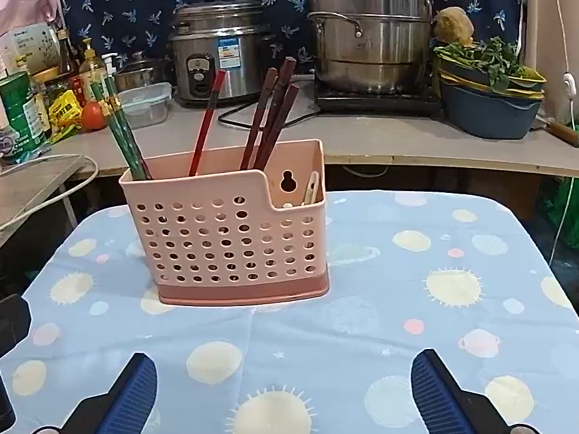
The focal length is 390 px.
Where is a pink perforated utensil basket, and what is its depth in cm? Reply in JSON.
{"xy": [220, 236], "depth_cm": 35.2}
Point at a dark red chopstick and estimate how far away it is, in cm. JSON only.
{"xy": [220, 76], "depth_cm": 32.7}
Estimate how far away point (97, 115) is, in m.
0.829
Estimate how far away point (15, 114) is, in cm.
66.2
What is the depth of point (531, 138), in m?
0.691
